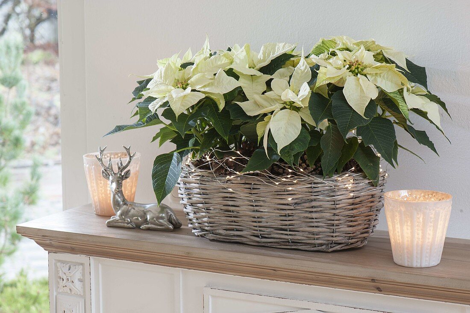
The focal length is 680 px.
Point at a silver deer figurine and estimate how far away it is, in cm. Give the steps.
Location: (134, 209)
Edge pixels: (96, 156), (164, 230)
Apparent size = sqrt((164 - 96)^2 + (230 - 156)^2) = 100 px
True size ≈ 18.5 cm
Distance from the camera = focal length * true size / apparent size = 680 * 18.5 / 100 = 125.8 cm
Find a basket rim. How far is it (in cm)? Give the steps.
Location: (248, 178)
Edge pixels: (181, 172), (383, 178)
Apparent size = sqrt((383 - 181)^2 + (178 - 172)^2) = 202 px
True size ≈ 32.9 cm
Distance from the camera = focal length * true size / apparent size = 680 * 32.9 / 202 = 110.8 cm
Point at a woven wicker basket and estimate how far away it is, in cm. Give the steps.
Location: (282, 209)
Edge pixels: (180, 201), (377, 214)
Apparent size = sqrt((377 - 180)^2 + (214 - 201)^2) = 197 px
True size ≈ 32.2 cm
Distance from the camera = focal length * true size / apparent size = 680 * 32.2 / 197 = 111.1 cm
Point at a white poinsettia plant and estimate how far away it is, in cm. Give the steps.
Location: (284, 107)
Edge pixels: (110, 132), (439, 99)
Apparent size = sqrt((439 - 110)^2 + (132 - 99)^2) = 331 px
True size ≈ 52.4 cm
Distance from the camera = focal length * true size / apparent size = 680 * 52.4 / 331 = 107.6 cm
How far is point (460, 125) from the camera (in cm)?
123.6
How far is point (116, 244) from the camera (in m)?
1.190
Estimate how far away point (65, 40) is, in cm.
155.2
